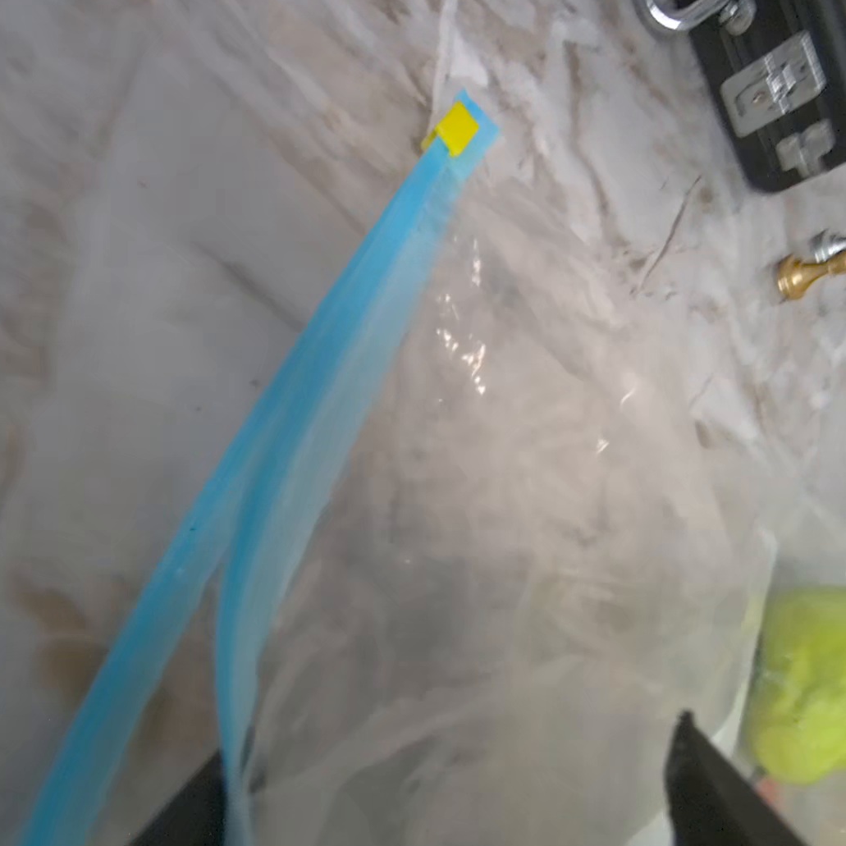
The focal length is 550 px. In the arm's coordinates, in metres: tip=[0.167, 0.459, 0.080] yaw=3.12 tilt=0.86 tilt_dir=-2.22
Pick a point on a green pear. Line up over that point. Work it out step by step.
Green pear: pixel (843, 692)
Spot straight below the gripper: (340, 687)
Gap right in the image ≈ 0.204 m
Gap up in the image ≈ -0.018 m
Image right, in the arm's axes = (cos(yaw), sin(yaw)) = (cos(3.12), sin(3.12)) = (-1.000, 0.022)
Image up, in the arm's axes = (-sin(yaw), cos(yaw)) = (-0.022, -1.000)
Move = gap right × image right + gap up × image up = 0.204 × (-1.000, 0.022) + (-0.018) × (-0.022, -1.000) = (-0.204, 0.022) m
Goal = tip + move = (0.167, 0.459) + (-0.204, 0.022) = (-0.037, 0.481) m
Length of the move = √((-0.204)² + 0.022²) = 0.205 m
Already lined up (within 0.02 m)? 0.205 ≥ 0.02, so no
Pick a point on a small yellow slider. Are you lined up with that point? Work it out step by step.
Small yellow slider: pixel (457, 128)
Spot straight below the gripper: (340, 687)
Gap right in the image ≈ 0.031 m
Gap up in the image ≈ 0.168 m
Image right, in the arm's axes = (cos(yaw), sin(yaw)) = (cos(3.12), sin(3.12)) = (-1.000, 0.022)
Image up, in the arm's axes = (-sin(yaw), cos(yaw)) = (-0.022, -1.000)
Move = gap right × image right + gap up × image up = 0.031 × (-1.000, 0.022) + 0.168 × (-0.022, -1.000) = (-0.035, -0.167) m
Goal = tip + move = (0.167, 0.459) + (-0.035, -0.167) = (0.132, 0.292) m
Length of the move = √((-0.035)² + (-0.167)²) = 0.171 m
Lined up (within 0.02 m)? 0.171 ≥ 0.02, so no
